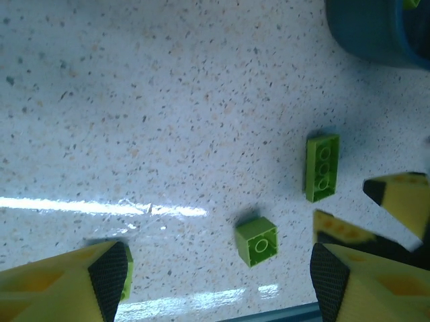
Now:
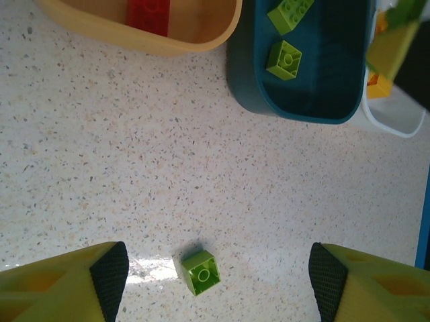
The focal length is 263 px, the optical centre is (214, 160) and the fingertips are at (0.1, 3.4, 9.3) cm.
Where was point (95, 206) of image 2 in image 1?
[146, 155]
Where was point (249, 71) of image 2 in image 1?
out of view
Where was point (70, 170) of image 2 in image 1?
[121, 105]
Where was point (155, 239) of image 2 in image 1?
[211, 200]
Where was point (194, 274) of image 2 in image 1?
[252, 244]
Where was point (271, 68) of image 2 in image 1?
out of view
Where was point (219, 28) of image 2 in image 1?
out of view
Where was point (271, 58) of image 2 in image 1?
out of view
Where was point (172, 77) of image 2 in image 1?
out of view
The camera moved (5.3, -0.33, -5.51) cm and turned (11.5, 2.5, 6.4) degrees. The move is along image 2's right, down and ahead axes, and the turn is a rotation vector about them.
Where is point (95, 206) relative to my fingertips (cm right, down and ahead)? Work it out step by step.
In image 1: (146, 155)
Lens distortion: small
Corrected for the turn = (146, 155) rotated by (-11.5, -2.5, -6.4) degrees = (135, 217)
Shift in x = 135 - 95 = 40 px
Pixels from centre = 135 - 214 = -79 px
Depth = (focal length · move right - pixels from centre · move ahead) / shift = (263 · 5.3 - (-79) · (-5.51)) / 40 = (1393.9 - 435.29) / 40 = 958.61 / 40 = 24.0 cm
Right of the camera ≈ -11.0 cm
Down from the camera ≈ 4.3 cm
From the fingertips = (right, down, depth) - fingertips = (-11.0, 4.3, 24.0) - (0.1, 3.4, 9.3) = (-11.1, 0.9, 14.7) cm
Between the fingers? no
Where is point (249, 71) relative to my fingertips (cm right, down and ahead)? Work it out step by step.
In image 1: out of view, so can't triangulate
Depth by eye ≈ 23.7 cm
Right of the camera = (x - centre x) · depth / focal length = (249 - 214) · 23.7 / 263 = 3.2 cm
Down from the camera = (y - centre y) · depth / focal length = (71 - 160) · 23.7 / 263 = -8.0 cm
From the fingertips = (right, down, depth) - fingertips = (3.2, -8.0, 23.7) - (0.1, 3.4, 9.3) = (3.1, -11.4, 14.4) cm
Between the fingers? no
